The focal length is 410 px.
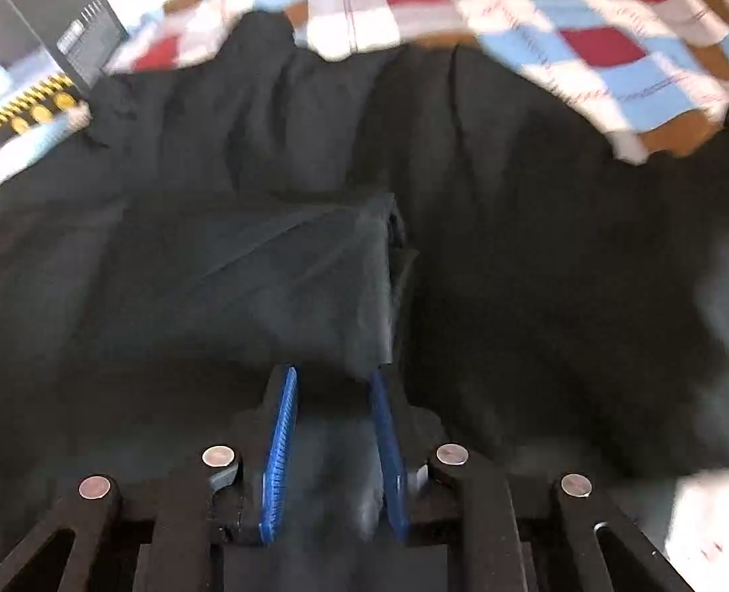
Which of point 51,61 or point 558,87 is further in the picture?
point 51,61

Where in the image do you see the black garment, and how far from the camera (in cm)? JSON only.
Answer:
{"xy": [535, 228], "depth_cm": 15.1}

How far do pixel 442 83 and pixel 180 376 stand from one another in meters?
0.183

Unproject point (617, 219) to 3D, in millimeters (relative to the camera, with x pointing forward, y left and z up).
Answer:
(134, -97, 27)

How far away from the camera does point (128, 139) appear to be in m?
0.235

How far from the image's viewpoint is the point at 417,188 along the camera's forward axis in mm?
175

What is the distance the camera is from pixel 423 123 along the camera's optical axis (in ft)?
0.611

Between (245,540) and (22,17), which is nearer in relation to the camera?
(245,540)

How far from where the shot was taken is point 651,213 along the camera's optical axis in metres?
0.125

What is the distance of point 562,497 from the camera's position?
6.6cm

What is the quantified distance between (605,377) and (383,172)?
129 mm

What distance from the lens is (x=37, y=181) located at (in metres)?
0.249

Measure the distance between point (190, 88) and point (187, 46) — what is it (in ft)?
0.678

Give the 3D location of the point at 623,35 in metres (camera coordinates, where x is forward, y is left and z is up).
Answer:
(0.264, -0.243, 0.230)

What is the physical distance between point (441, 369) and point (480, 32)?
12.12 inches

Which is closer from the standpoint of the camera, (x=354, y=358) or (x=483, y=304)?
(x=354, y=358)

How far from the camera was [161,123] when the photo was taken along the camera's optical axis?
23.7cm

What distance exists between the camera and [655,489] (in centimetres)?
10.0
